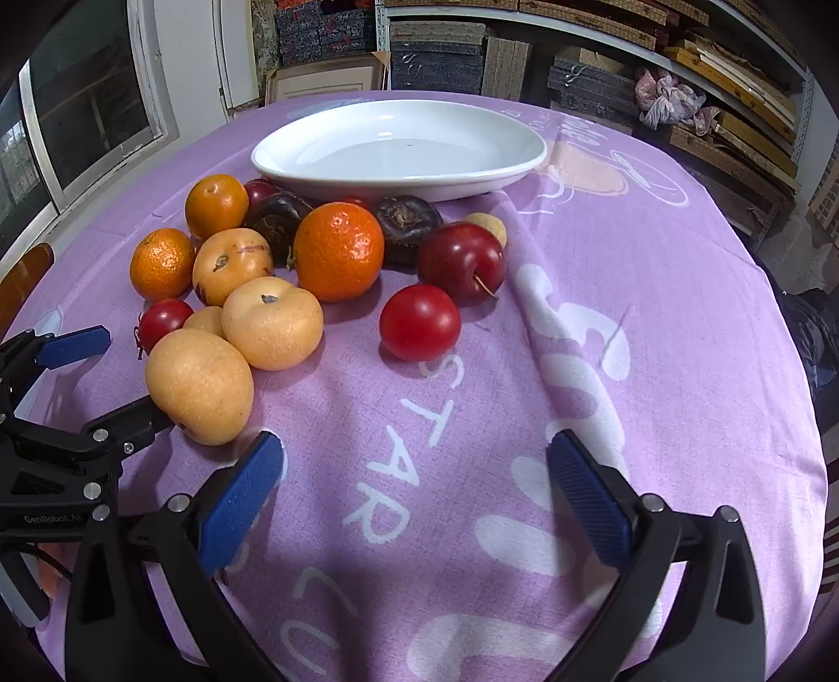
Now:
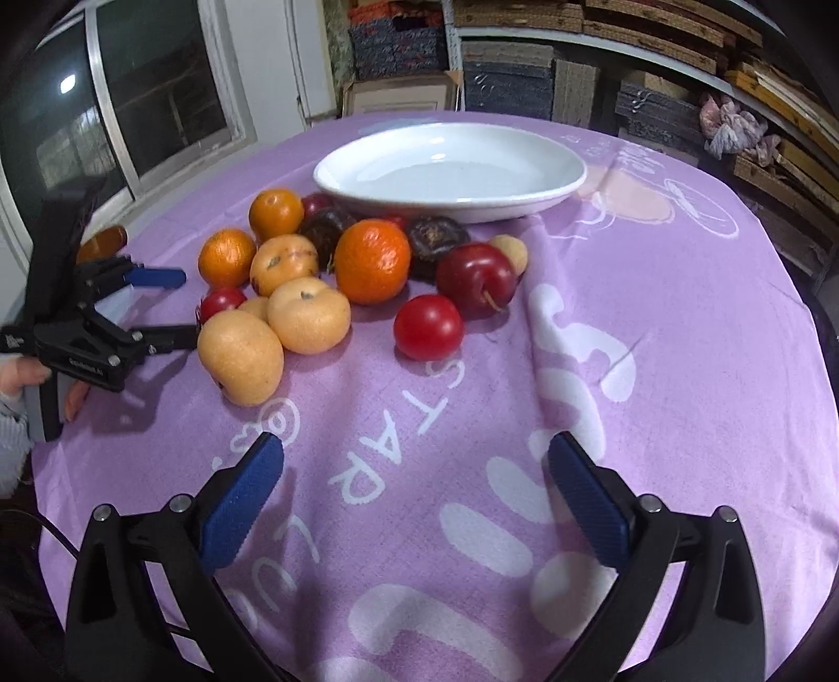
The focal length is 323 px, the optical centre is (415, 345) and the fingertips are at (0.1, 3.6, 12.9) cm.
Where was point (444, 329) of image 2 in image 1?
[442, 323]
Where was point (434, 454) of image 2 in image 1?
[453, 466]
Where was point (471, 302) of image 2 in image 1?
[463, 290]
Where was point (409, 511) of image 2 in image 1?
[442, 535]
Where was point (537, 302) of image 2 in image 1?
[527, 284]
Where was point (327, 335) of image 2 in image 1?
[303, 344]
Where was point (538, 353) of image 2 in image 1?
[537, 339]
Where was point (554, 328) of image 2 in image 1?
[550, 311]
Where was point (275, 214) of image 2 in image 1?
[217, 205]
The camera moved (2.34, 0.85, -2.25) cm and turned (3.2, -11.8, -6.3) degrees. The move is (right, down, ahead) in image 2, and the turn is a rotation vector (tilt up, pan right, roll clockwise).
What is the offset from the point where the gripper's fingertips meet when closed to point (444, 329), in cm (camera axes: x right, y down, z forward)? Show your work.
Same point in image 1: (442, 323)
Lens distortion: small
Without the rotation = (442, 323) rotated by (-3.2, 11.8, 6.3) degrees = (512, 348)
Disparity in x = 512 − 444 = 68 px
Pixels from centre = 512 − 415 = 97 px
Depth = (focal length × move right − pixels from centre × move ahead) ÷ disparity = (323 × 2.34 − 97 × (-2.25)) ÷ 68 = (755.82 − (-218.25)) ÷ 68 = 974.07 ÷ 68 = 14.3 cm
Right of the camera = (x − centre x) × depth ÷ focal length = (444 − 415) × 14.3 ÷ 323 = 1.3 cm
Down from the camera = (y − centre y) × depth ÷ focal length = (329 − 345) × 14.3 ÷ 323 = -0.7 cm
From the fingertips = (right, down, depth) − fingertips = (1.3, -0.7, 14.3) − (0.1, 3.6, 12.9) = (1.2, -4.3, 1.4) cm
Between the fingers? no
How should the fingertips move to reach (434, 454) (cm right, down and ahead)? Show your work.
Same point in image 1: (453, 466)
Lens distortion: small
Without the rotation = (453, 466) rotated by (-3.2, 11.8, 6.3) degrees = (509, 500)
Disparity in x = 509 − 434 = 75 px
Pixels from centre = 509 − 415 = 94 px
Depth = (focal length × move right − pixels from centre × move ahead) ÷ disparity = (323 × 2.34 − 94 × (-2.25)) ÷ 75 = (755.82 − (-211.5)) ÷ 75 = 967.32 ÷ 75 = 12.9 cm
Right of the camera ≈ 0.8 cm
Down from the camera ≈ 4.5 cm
From the fingertips = (right, down, depth) − fingertips = (0.8, 4.5, 12.9) − (0.1, 3.6, 12.9) = (0.7, 0.9, 0.0) cm
Between the fingers? yes
